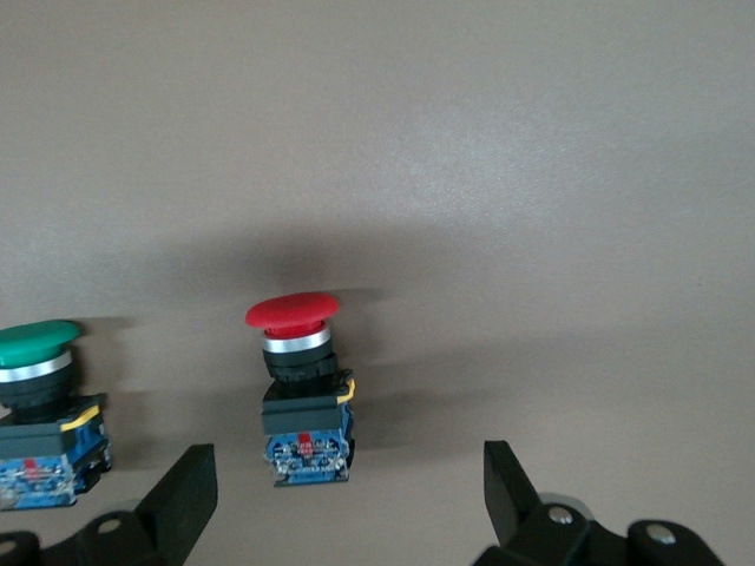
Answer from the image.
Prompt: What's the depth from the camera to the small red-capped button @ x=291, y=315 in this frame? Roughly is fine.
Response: Roughly 19 cm from the viewpoint.

